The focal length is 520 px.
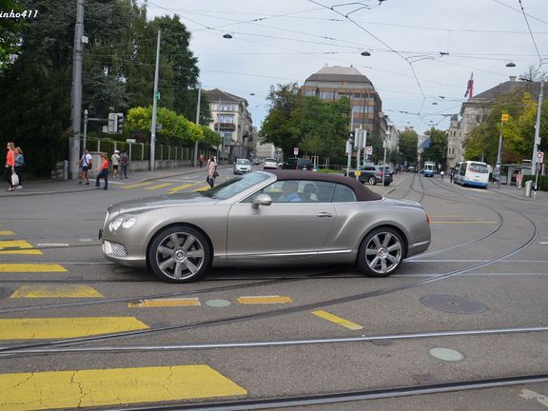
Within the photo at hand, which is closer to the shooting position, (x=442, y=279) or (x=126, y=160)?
(x=442, y=279)

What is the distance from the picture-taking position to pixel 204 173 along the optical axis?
48.4 meters

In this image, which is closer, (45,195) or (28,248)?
(28,248)

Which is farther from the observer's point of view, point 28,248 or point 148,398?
point 28,248

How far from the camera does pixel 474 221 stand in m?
16.6

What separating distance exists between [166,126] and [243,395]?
4701 cm

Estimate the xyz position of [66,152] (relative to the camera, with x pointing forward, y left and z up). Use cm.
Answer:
(2676, 1059, 269)

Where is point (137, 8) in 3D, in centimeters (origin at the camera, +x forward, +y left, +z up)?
(5390, 1403, 2029)

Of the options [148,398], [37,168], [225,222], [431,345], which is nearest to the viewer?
[148,398]

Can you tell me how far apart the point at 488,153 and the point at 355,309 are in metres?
76.7

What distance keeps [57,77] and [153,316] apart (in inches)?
873

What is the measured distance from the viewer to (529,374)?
433 centimetres

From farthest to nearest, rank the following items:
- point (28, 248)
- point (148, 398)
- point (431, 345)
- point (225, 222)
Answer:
1. point (28, 248)
2. point (225, 222)
3. point (431, 345)
4. point (148, 398)

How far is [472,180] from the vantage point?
165 ft

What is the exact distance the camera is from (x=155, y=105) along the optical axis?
40308 millimetres

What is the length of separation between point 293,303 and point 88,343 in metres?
2.42

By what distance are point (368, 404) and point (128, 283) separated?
12.9ft

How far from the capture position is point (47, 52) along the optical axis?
115 ft

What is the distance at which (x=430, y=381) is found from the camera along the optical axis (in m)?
4.11

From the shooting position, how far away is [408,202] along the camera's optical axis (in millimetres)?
8434

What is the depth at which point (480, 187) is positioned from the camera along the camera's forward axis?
168 ft

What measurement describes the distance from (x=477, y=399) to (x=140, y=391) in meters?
2.45

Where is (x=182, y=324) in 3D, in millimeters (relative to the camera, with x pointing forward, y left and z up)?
(5160, 904, -1177)
